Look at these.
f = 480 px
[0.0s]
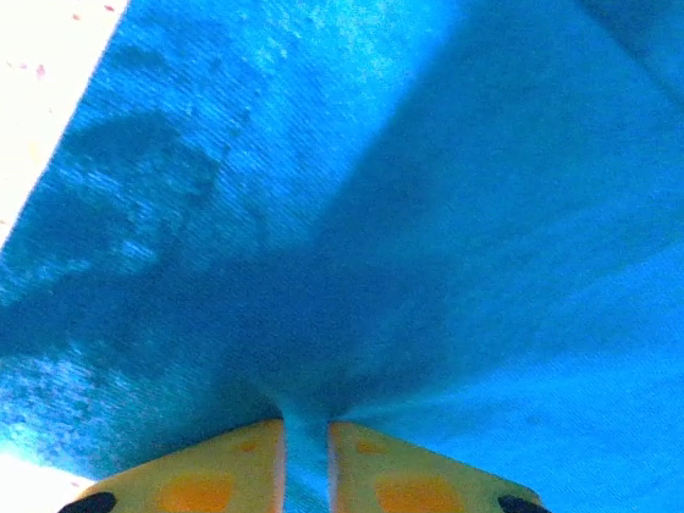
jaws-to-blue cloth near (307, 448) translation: Right: 0.0 inches / down: 0.1 inches / forward: 0.1 inches
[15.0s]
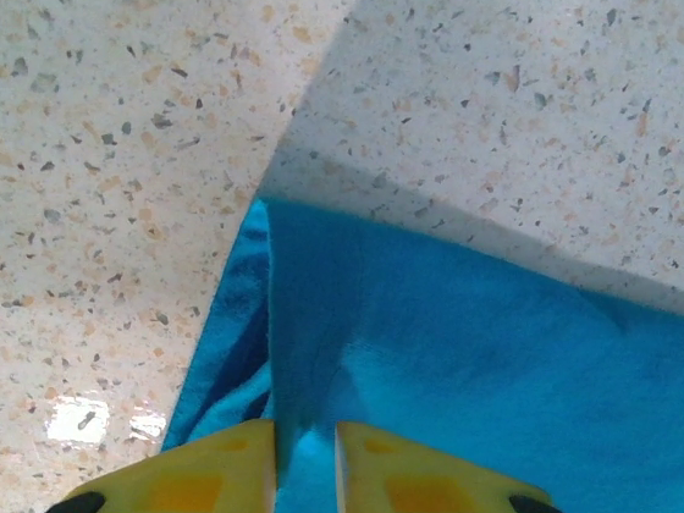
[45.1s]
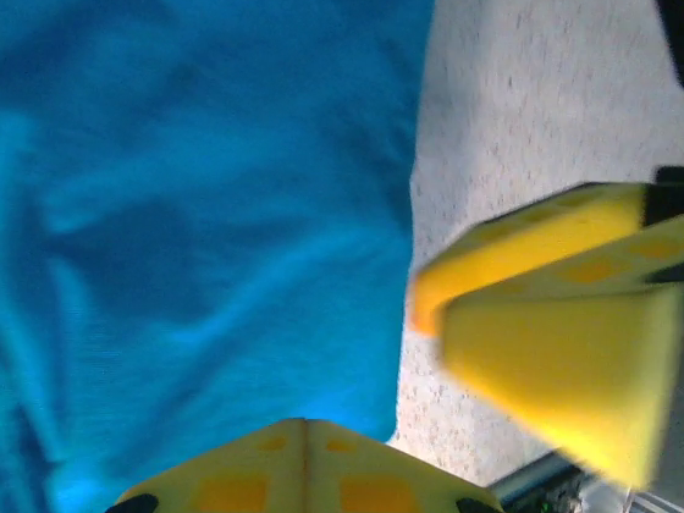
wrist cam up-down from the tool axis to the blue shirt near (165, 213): Up: 1.0 inches
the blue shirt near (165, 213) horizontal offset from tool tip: Left: 1.6 inches
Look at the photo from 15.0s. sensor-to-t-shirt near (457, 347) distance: 5.1 inches
